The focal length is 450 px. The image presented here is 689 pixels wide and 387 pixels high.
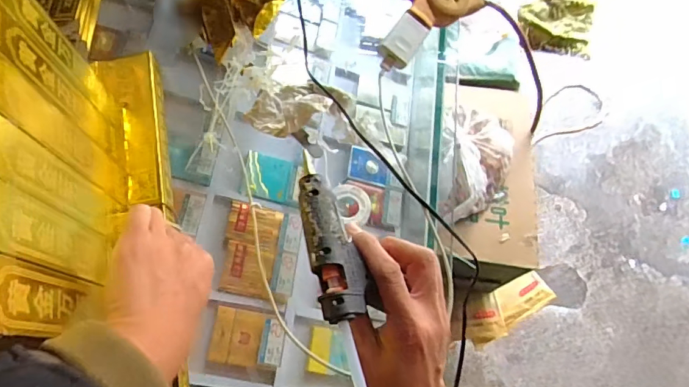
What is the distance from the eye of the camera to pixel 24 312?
0.244 m

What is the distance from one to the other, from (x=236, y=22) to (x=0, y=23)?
0.310 m

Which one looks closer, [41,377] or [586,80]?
[41,377]

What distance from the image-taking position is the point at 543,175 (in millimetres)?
1402

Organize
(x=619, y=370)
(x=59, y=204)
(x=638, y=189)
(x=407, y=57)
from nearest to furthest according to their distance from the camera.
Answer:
(x=59, y=204), (x=407, y=57), (x=619, y=370), (x=638, y=189)

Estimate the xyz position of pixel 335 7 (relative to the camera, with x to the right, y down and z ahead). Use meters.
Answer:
(-0.018, -0.322, 0.767)

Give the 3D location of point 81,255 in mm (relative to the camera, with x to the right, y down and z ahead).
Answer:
(-194, 46, 316)

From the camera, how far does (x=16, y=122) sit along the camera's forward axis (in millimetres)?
269

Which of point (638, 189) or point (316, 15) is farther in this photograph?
point (638, 189)

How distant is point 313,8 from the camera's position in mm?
766

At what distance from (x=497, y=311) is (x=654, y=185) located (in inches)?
33.20

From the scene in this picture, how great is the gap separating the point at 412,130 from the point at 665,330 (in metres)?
0.991

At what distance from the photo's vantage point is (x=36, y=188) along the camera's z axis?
27.7 cm

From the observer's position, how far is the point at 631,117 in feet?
4.761

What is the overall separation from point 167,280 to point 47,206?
9.5 cm

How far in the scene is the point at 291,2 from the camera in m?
0.761

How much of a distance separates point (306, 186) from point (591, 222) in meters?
1.261

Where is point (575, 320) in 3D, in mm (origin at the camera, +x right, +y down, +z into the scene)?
(598, 330, 1283)

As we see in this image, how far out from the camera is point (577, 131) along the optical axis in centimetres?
144.4

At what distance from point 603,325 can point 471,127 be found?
0.831 meters

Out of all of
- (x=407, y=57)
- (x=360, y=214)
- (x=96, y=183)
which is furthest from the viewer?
(x=407, y=57)

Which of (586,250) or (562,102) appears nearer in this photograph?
(586,250)

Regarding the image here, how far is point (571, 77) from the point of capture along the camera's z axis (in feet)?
5.222
